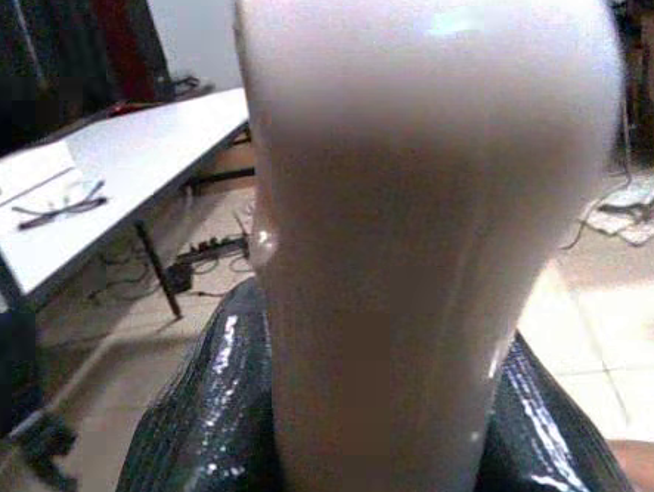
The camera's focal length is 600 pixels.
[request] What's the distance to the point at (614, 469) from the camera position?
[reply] 6.5 cm
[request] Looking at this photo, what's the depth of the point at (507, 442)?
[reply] 6.0 cm
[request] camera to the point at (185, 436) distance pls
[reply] 6.0 cm
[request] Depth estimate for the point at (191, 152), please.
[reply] 91.8 cm
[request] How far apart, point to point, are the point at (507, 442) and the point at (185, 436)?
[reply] 3.2 cm
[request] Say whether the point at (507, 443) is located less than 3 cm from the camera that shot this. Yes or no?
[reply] No
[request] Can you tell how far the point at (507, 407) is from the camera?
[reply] 6.3 cm
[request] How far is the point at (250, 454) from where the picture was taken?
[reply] 5.8 cm
